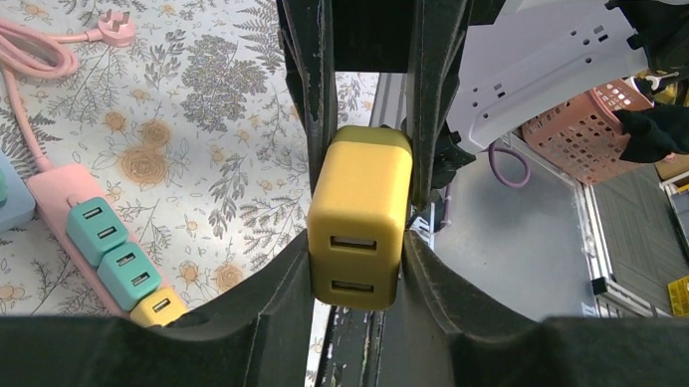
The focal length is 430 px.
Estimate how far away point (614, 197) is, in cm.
362.3
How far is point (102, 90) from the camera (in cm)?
44.1
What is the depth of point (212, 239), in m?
0.431
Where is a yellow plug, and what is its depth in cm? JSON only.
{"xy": [358, 204], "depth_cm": 11.2}
